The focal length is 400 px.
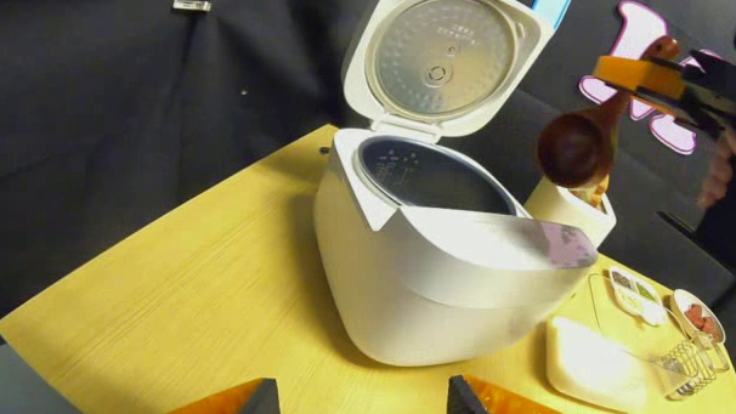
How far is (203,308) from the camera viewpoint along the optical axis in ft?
1.147

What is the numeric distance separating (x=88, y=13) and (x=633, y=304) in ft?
4.045

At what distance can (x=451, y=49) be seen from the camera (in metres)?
0.443

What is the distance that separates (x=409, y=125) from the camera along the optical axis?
513 millimetres

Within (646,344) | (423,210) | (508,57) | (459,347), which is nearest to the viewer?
(423,210)

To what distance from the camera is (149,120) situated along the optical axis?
0.796m

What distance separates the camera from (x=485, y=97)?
51.0 centimetres

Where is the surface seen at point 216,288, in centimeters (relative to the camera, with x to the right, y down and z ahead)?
(-16.0, 9.8, 38.1)

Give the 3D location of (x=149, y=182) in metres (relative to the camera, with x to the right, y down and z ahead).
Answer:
(-0.562, -0.073, 0.889)

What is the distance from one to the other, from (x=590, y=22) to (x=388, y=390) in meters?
0.864

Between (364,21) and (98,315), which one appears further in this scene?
(364,21)

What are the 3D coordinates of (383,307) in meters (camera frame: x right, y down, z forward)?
(0.013, 0.094, 0.308)

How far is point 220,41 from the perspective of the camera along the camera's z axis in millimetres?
793

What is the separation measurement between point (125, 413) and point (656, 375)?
73.9cm

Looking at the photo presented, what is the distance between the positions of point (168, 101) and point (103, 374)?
77.5 cm

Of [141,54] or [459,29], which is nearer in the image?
[459,29]

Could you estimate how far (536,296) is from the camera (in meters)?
0.311

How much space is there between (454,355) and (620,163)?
70.9 cm

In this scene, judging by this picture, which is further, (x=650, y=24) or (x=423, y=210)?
(x=650, y=24)

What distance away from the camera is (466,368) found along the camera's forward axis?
15.65 inches

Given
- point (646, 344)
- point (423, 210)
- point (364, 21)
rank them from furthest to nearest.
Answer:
point (646, 344)
point (364, 21)
point (423, 210)

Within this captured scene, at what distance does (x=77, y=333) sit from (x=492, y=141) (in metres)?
0.833

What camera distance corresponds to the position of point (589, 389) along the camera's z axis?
1.242 feet
